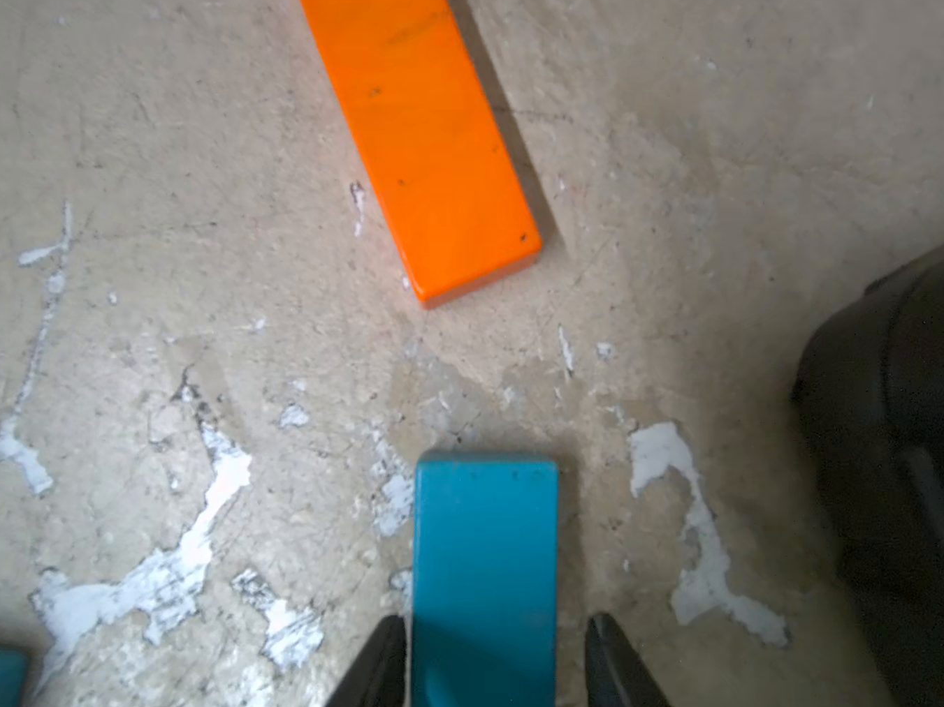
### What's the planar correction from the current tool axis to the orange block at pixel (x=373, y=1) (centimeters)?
2.6 cm to the left / 10.9 cm up

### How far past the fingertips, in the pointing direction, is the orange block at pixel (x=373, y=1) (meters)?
0.057 m

